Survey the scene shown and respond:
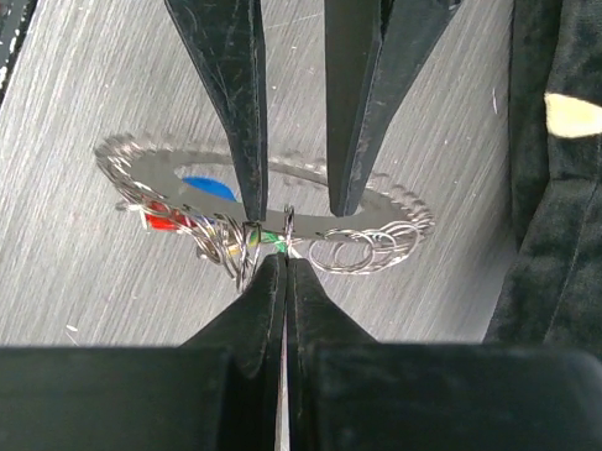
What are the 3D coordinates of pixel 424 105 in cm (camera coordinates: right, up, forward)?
(11.0, 10.7, 43.2)

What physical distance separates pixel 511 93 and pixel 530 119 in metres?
0.044

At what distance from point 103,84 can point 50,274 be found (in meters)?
0.151

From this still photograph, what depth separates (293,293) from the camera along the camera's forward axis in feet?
0.362

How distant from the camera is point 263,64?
0.364 feet

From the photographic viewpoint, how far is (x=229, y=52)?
0.101m

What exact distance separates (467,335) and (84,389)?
1.805ft

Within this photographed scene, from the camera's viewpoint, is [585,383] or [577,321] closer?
[585,383]

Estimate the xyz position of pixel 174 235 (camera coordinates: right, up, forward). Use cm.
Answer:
(-10.2, -0.8, 39.3)

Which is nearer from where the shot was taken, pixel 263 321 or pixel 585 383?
pixel 585 383

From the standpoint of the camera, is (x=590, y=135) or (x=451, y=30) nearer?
(x=590, y=135)

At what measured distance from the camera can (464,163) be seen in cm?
46.4

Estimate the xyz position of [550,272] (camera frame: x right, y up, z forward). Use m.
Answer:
(0.199, -0.037, 0.388)

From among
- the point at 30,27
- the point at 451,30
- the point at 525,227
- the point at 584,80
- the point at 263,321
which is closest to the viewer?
the point at 263,321

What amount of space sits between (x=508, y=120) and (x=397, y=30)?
0.409m

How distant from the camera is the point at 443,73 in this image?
1.402 feet

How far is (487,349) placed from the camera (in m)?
0.035

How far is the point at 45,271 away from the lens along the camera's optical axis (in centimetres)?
36.9

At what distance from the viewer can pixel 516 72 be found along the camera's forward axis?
430 mm

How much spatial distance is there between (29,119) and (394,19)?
1.035 ft

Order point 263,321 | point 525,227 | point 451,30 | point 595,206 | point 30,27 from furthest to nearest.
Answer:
point 525,227 → point 451,30 → point 595,206 → point 30,27 → point 263,321

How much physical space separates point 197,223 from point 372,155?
64mm

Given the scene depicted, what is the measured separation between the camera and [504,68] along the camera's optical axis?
1.465 ft
